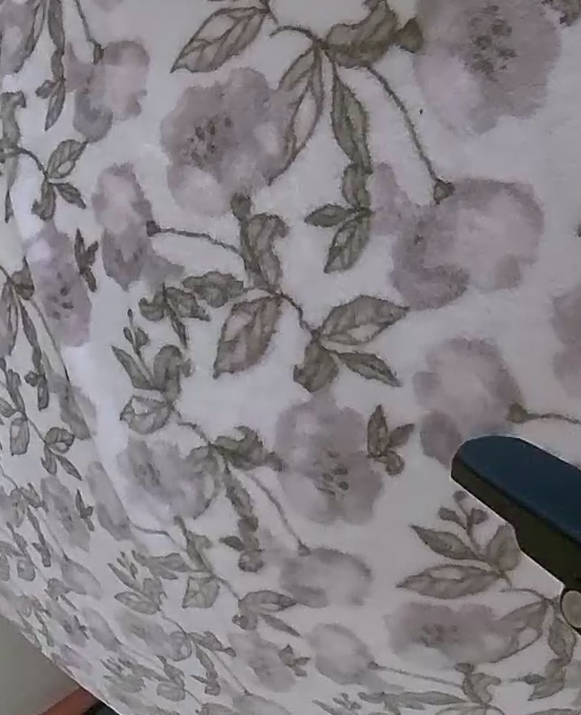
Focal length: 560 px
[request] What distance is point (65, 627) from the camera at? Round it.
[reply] I'd estimate 54 cm.
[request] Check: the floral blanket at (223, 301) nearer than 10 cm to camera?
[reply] no
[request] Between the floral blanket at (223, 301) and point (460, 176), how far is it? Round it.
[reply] Around 13 cm, point to point.
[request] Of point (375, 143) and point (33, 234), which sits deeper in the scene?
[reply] Looks like point (33, 234).
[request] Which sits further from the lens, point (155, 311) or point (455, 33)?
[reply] Point (155, 311) lies farther out.
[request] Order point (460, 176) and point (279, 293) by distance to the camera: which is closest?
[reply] Point (460, 176) sits closer.
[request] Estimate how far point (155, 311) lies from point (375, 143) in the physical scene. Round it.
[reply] Roughly 15 cm in a straight line.
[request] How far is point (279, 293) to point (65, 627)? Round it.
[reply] Around 51 cm, point to point.
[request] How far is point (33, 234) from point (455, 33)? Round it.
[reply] My estimate is 27 cm.
